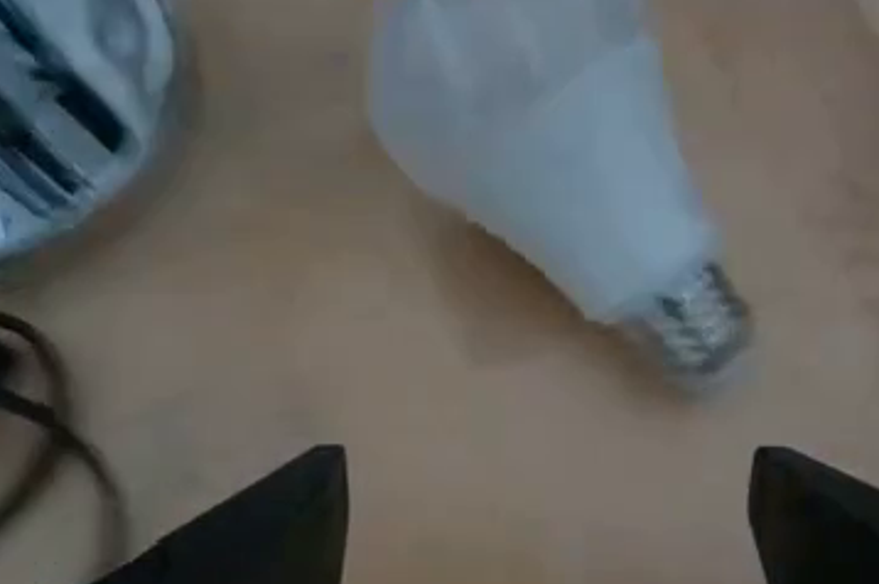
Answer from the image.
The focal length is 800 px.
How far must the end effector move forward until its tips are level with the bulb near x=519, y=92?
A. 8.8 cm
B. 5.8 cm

B

